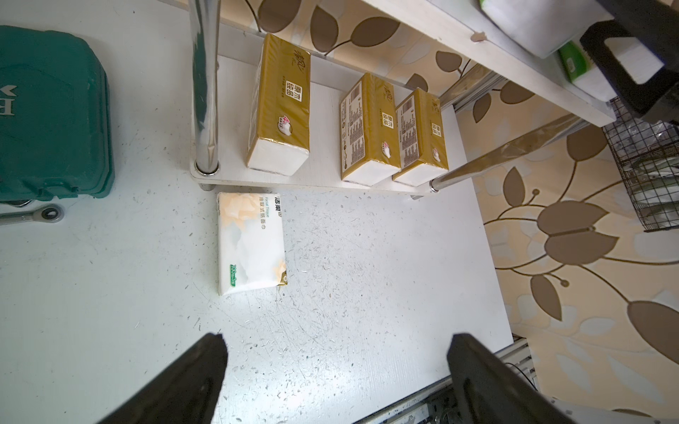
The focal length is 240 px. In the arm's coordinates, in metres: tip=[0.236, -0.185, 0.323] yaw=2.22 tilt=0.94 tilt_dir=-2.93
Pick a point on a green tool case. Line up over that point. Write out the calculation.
Green tool case: pixel (64, 68)
Where the gripper would land: (233, 315)
Offset right in the image ≈ -0.230 m
Offset up in the image ≈ 0.263 m
Image right, in the arm's axes = (cos(yaw), sin(yaw)) = (cos(2.22), sin(2.22)) = (-0.605, 0.797)
Image up, in the arm's axes = (-sin(yaw), cos(yaw)) = (-0.797, -0.605)
Move = offset right × image right + offset up × image up = -0.230 × (-0.605, 0.797) + 0.263 × (-0.797, -0.605) = (-0.070, -0.342) m
Target = tip + move = (0.236, -0.185) + (-0.070, -0.342) = (0.166, -0.527) m
Length of the move = √((-0.070)² + (-0.342)²) = 0.349 m
Lined up before the move (within 0.02 m)? 0.349 ≥ 0.02, so no
